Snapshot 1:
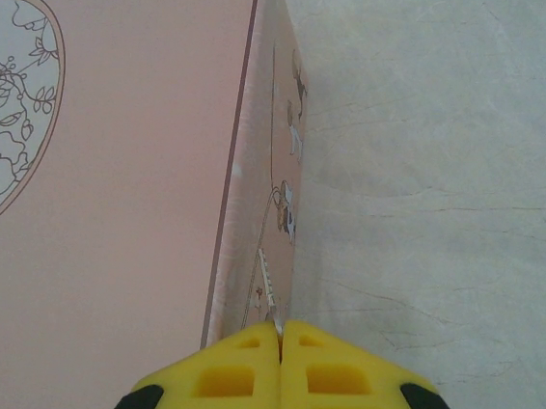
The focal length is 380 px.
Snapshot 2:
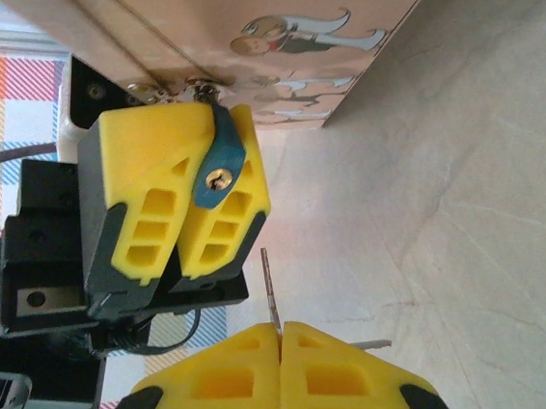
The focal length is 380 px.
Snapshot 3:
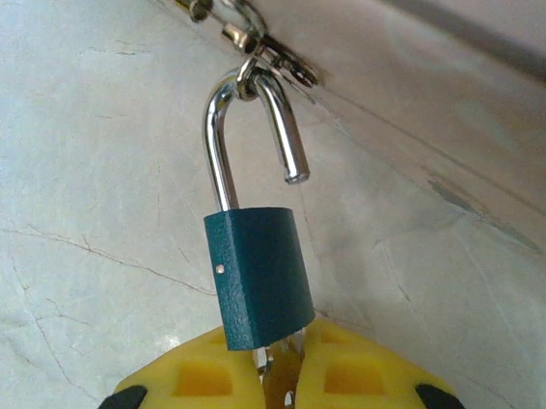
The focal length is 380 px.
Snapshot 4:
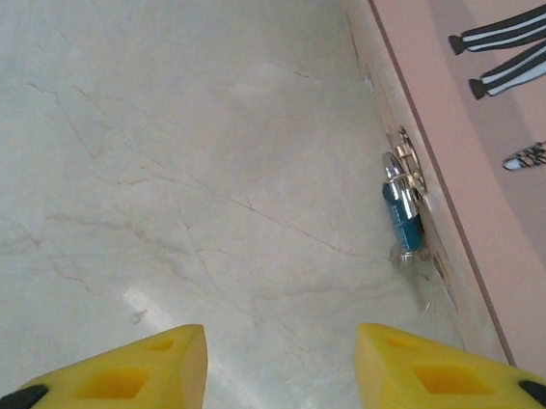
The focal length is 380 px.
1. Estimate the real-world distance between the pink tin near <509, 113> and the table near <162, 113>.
Around 190 mm.
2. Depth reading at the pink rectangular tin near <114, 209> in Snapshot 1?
About 114 mm from the camera.
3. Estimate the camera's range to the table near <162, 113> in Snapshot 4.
Depth: 234 mm.
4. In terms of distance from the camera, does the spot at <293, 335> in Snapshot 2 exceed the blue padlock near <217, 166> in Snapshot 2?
No.
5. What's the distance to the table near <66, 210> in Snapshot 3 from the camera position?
I'd say 156 mm.
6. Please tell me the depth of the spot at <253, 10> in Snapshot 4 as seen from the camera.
About 227 mm.
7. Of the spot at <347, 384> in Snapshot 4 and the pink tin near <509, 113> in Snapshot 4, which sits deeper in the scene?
It would be the spot at <347, 384> in Snapshot 4.
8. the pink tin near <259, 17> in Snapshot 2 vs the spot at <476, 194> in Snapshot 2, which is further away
The more distant is the spot at <476, 194> in Snapshot 2.
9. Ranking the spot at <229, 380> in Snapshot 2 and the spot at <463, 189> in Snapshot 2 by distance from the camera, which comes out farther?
My answer is the spot at <463, 189> in Snapshot 2.
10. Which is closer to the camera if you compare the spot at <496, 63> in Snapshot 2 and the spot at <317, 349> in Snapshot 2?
The spot at <317, 349> in Snapshot 2 sits closer.
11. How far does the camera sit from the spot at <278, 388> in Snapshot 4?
About 193 mm.
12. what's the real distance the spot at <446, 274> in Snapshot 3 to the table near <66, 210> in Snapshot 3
approx 144 mm
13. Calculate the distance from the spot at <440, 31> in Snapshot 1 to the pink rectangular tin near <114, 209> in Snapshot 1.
approx 181 mm
